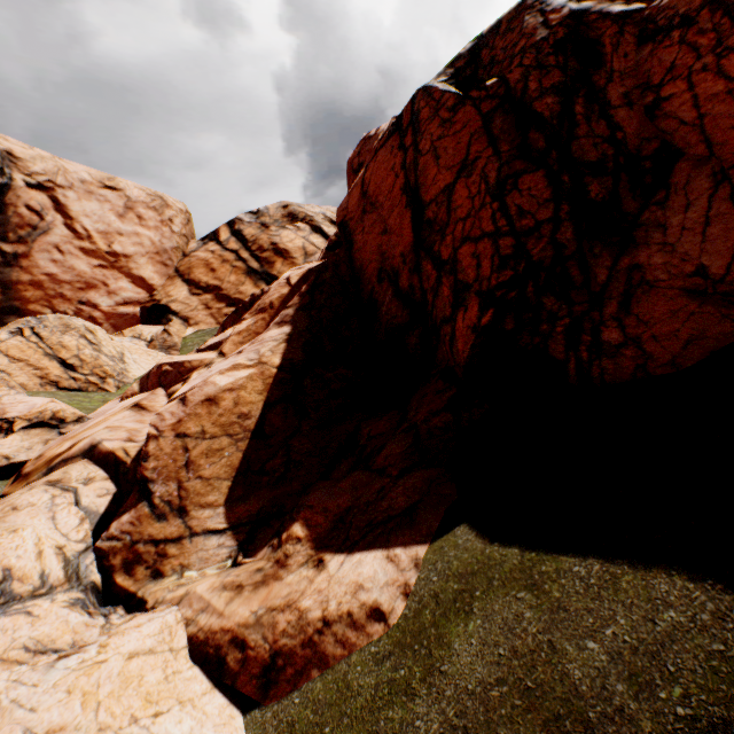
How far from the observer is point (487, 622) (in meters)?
5.86

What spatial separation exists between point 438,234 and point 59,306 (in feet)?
112

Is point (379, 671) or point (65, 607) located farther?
point (65, 607)

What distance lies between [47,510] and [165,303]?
2877cm

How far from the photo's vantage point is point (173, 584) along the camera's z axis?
9.29m

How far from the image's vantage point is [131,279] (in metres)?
34.8

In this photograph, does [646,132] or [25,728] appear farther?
[646,132]

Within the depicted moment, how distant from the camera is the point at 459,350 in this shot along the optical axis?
35.3 ft

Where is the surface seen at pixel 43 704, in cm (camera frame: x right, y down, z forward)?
(-531, 554, 602)

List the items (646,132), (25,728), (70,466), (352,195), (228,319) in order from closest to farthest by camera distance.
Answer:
(25,728) → (646,132) → (70,466) → (352,195) → (228,319)

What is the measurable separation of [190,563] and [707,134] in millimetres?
16712

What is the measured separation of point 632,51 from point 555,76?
2009 millimetres

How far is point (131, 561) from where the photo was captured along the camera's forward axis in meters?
9.70

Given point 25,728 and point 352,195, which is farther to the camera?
point 352,195

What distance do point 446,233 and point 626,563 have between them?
9585mm

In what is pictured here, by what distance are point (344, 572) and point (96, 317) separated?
1399 inches

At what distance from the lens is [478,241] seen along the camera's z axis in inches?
417

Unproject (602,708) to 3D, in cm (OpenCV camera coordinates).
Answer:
(290, 419, 451)

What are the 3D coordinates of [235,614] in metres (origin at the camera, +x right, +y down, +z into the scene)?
(-2.77, 5.21, 7.73)

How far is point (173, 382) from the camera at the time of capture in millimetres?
18000

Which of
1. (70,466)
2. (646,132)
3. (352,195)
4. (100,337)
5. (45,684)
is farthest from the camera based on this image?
(100,337)

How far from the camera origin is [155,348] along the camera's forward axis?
2955cm

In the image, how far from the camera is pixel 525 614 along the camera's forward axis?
565 centimetres
